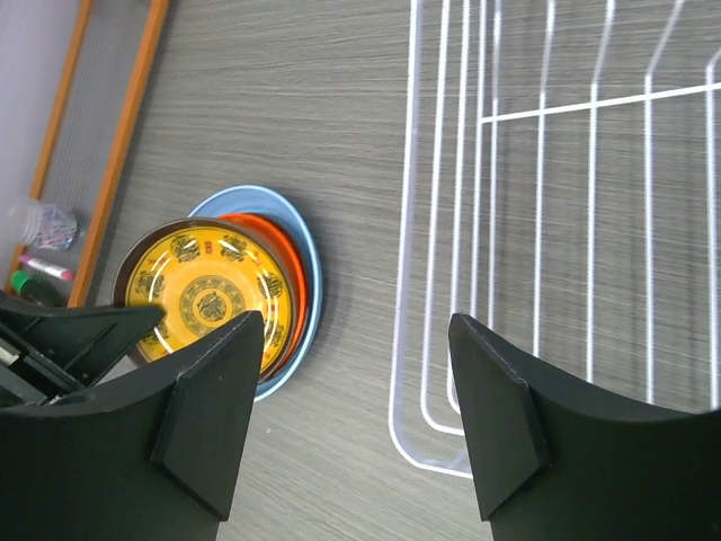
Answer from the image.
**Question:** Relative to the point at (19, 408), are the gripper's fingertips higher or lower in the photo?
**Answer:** In the photo, the gripper's fingertips appear higher than the point at (19, 408).

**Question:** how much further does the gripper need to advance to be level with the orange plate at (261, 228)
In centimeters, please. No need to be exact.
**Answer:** Roughly 19 centimeters.

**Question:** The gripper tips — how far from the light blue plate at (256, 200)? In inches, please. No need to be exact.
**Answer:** The light blue plate at (256, 200) is 11 inches away.

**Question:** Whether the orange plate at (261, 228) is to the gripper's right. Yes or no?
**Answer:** No.

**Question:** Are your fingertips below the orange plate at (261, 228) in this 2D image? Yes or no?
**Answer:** Yes.

